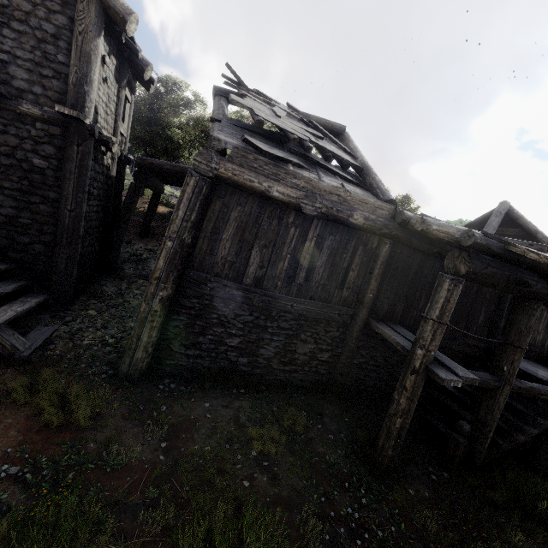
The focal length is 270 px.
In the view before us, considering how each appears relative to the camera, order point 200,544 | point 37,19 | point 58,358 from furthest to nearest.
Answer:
point 37,19
point 58,358
point 200,544

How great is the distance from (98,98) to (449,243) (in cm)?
956

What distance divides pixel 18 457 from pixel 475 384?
24.8 ft

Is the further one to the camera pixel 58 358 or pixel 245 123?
pixel 245 123

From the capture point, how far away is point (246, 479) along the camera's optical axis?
4516 mm

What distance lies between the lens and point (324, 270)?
6918 millimetres

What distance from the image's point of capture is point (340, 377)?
293 inches

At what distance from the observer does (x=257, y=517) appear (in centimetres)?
376

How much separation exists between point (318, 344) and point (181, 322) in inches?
138

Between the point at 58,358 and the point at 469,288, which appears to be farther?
the point at 469,288

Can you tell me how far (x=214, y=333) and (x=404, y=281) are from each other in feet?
17.2

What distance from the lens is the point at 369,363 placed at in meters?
7.70

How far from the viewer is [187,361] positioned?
6391 mm

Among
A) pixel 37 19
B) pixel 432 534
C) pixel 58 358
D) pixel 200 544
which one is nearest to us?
pixel 200 544

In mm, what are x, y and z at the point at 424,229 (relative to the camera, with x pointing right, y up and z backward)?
(3355, 984, -6117)

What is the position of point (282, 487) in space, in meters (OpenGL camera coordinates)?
(0.13, -3.54, -4.54)

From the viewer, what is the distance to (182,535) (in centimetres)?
349

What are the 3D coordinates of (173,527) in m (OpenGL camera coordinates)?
(-1.30, -3.29, -3.55)

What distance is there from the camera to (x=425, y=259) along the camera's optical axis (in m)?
7.60

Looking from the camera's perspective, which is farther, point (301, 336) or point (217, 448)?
point (301, 336)

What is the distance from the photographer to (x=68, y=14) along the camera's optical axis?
6.45m

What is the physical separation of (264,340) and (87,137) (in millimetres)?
6749

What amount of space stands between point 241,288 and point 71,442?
3929 millimetres
